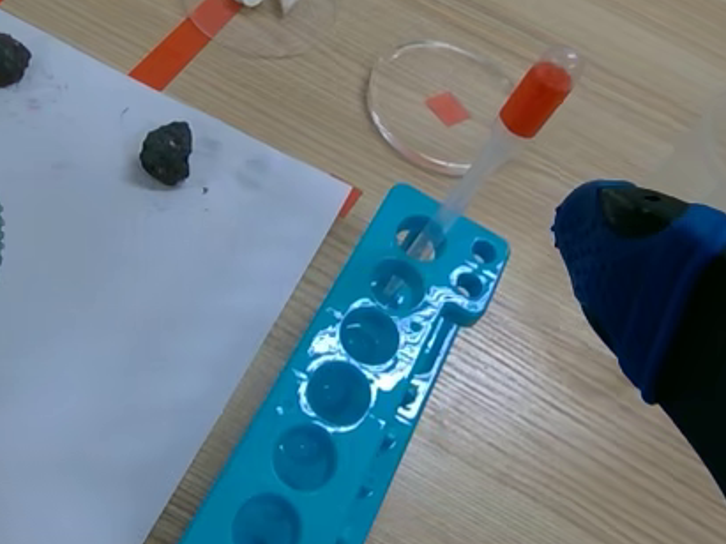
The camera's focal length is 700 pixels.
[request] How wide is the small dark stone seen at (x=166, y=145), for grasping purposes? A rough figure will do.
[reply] 21 mm.
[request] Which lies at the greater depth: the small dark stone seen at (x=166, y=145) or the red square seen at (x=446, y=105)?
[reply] The red square.
